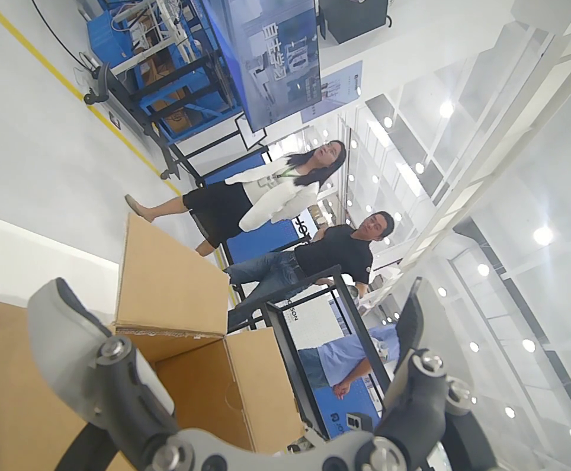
what depth is the box at (169, 284) at
Reply in plain English. -> 34 centimetres.
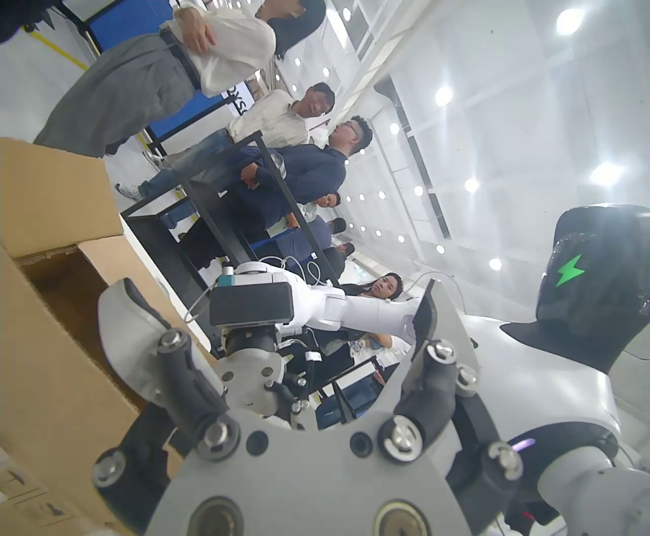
what depth is the surface at (89, 191) at
Reply in plain English. -> 32 centimetres.
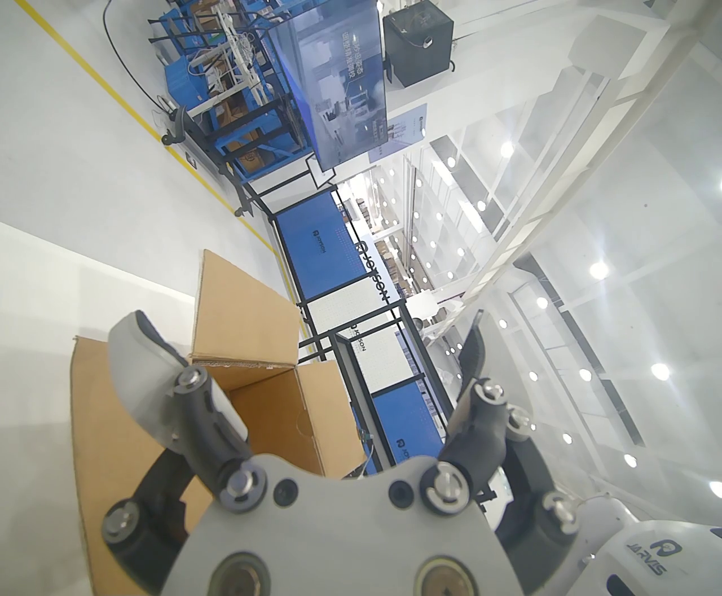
what depth is the box at (254, 345) at
Reply in plain English. -> 38 centimetres.
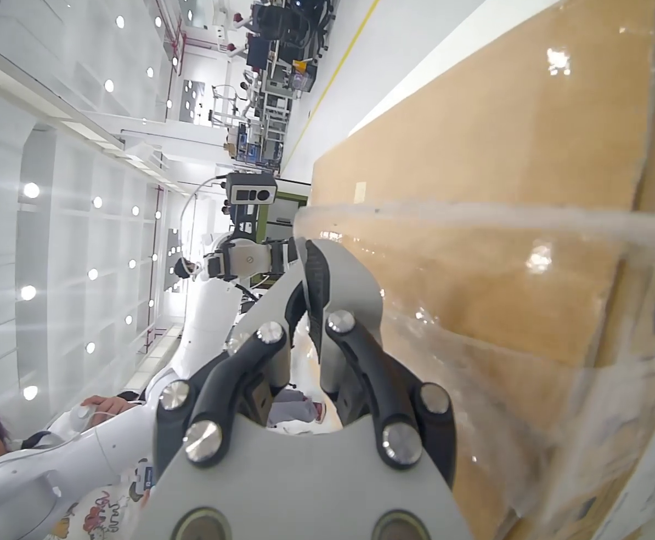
what depth is the surface at (62, 68) at
Reply in plain English. -> 296 centimetres.
